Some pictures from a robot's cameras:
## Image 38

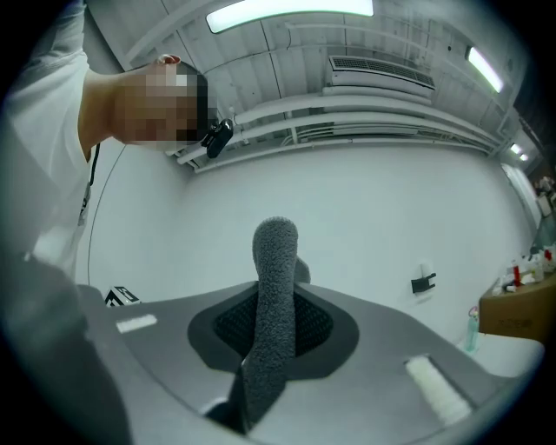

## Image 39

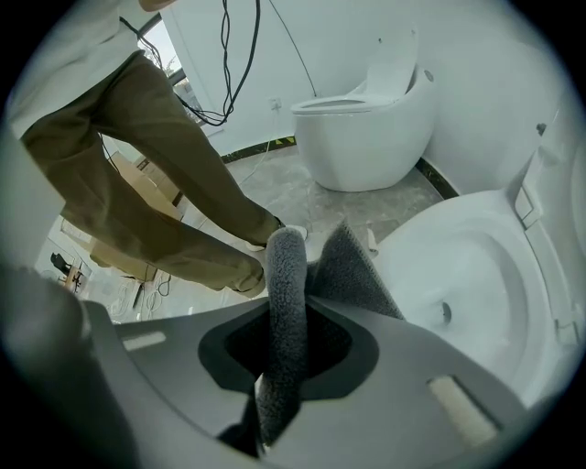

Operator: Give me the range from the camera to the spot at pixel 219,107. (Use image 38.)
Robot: ~117 cm
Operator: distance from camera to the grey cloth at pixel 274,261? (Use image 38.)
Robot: ~9 cm
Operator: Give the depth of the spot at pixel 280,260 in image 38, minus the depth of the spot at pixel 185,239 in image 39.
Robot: -17 cm
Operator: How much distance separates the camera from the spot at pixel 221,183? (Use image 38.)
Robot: ~140 cm
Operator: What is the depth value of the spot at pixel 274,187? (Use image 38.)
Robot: ~120 cm
